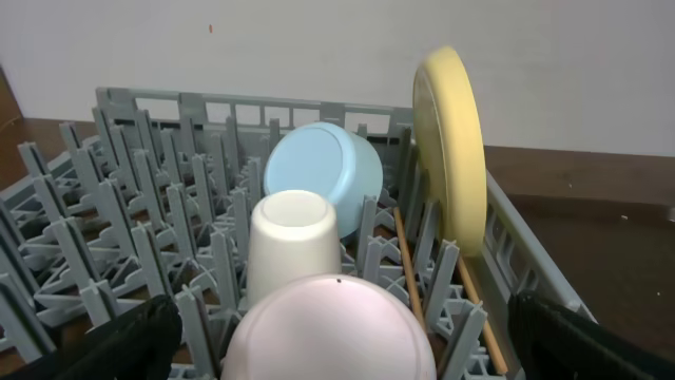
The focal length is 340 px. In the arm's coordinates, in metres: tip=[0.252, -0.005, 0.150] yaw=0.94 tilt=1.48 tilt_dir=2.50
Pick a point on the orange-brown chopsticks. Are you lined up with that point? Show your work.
Orange-brown chopsticks: pixel (406, 264)
Going straight down, the gripper lands: below the picture
Offset right in the picture ≈ 0.080 m
Offset up in the picture ≈ 0.181 m
Picture right, in the arm's axes = (cos(yaw), sin(yaw)) = (cos(0.94), sin(0.94)) = (0.590, 0.808)
Picture up, in the arm's axes = (-sin(yaw), cos(yaw)) = (-0.808, 0.590)
Move = offset right · picture right + offset up · picture up = 0.080 · (0.590, 0.808) + 0.181 · (-0.808, 0.590) = (-0.099, 0.171) m
New position = tip + move = (0.252, -0.005) + (-0.099, 0.171) = (0.153, 0.166) m
Distance to move = √((-0.099)² + 0.171²) = 0.198 m
Lined up (within 0.02 m)? 0.198 ≥ 0.02, so no
